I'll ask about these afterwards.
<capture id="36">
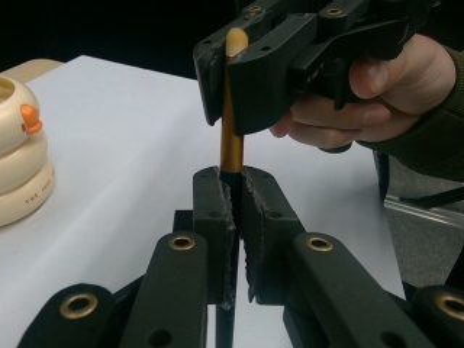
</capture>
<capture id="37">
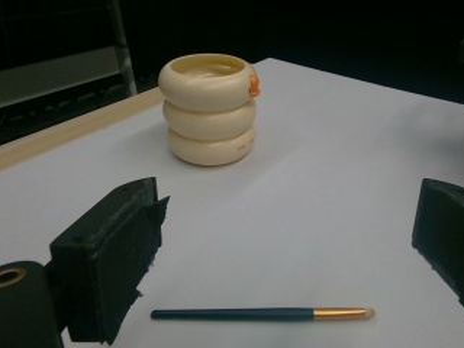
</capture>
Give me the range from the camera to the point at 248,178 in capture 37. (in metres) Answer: Approximately 0.339 meters
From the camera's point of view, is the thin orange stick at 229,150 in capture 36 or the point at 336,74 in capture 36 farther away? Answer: The point at 336,74 in capture 36
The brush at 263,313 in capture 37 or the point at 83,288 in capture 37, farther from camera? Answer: The brush at 263,313 in capture 37
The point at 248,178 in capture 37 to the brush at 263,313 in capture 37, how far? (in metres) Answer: Approximately 0.154 meters
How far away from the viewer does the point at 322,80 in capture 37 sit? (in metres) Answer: Approximately 0.566 meters
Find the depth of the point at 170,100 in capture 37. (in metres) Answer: Approximately 0.322 meters
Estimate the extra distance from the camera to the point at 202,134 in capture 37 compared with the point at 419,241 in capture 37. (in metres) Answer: Approximately 0.237 meters
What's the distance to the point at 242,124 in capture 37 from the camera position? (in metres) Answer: Approximately 0.335 meters
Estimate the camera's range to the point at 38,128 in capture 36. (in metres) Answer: Approximately 0.228 meters
